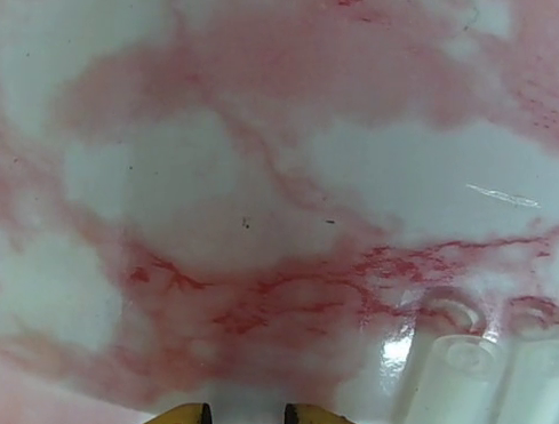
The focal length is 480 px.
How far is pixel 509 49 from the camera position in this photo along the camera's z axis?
0.227 feet

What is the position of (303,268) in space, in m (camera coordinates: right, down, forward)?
(0.004, 0.010, 0.083)

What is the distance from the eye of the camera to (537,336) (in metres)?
0.089

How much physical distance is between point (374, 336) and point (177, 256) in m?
0.039

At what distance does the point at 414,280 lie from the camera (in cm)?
8.4

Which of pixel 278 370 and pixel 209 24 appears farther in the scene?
pixel 278 370

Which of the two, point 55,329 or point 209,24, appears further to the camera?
point 55,329

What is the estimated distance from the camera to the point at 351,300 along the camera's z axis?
0.085 meters

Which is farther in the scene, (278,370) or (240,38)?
(278,370)

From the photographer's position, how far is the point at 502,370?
9.2cm

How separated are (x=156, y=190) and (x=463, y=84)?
0.053m

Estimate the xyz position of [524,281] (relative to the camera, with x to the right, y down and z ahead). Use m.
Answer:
(0.048, 0.014, 0.084)

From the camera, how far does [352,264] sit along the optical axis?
8.3cm

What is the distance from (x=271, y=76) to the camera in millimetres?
72

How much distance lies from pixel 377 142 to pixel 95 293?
0.058 m

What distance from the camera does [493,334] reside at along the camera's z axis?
0.290ft

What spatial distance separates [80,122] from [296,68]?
0.120ft

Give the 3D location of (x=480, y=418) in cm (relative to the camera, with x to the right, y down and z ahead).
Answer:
(4.7, 4.8, 9.7)

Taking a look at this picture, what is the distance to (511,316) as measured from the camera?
8.7 centimetres

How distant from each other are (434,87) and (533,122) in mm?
20
